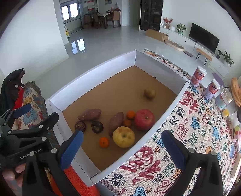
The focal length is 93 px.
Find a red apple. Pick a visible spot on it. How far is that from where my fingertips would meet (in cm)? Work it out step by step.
Where the fingertips would meet: pixel (122, 129), depth ≈ 12.9 cm
Red apple: pixel (144, 119), depth ≈ 26.5 cm
Forward = object depth − fingertip depth = 26.5 − 12.9 = 13.6 cm
Right of the fingertips ≈ 6.5 cm
Down from the fingertips ≈ 1.0 cm
Distance = √(forward² + right² + down²) = √(13.6² + 6.5² + 1.0²) = 15.1 cm
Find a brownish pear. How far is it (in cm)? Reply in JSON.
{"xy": [150, 93], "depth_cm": 34.1}
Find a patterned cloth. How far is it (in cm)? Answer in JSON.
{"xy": [194, 135], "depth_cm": 27.9}
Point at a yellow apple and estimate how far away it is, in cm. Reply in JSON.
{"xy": [124, 136], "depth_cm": 24.1}
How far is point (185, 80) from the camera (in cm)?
30.5
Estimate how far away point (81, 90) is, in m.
0.351
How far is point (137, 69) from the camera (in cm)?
46.5
